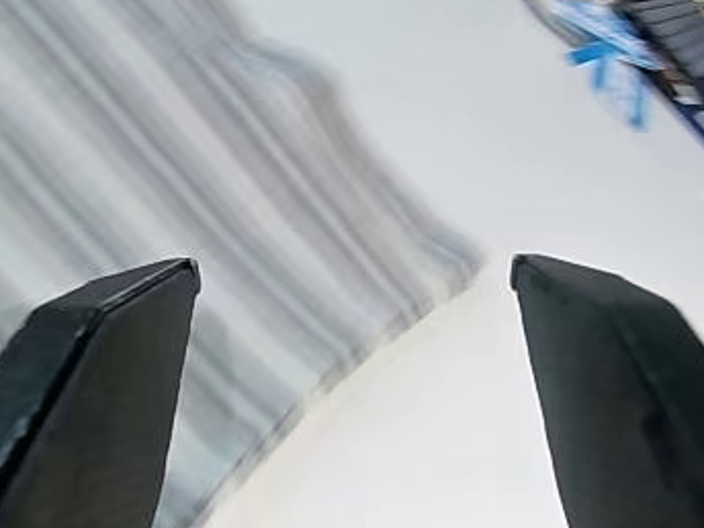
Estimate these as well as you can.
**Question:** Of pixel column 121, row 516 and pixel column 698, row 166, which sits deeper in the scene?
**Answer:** pixel column 698, row 166

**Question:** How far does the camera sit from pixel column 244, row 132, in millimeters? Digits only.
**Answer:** 224

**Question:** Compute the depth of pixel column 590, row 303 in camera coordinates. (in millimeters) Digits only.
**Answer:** 75

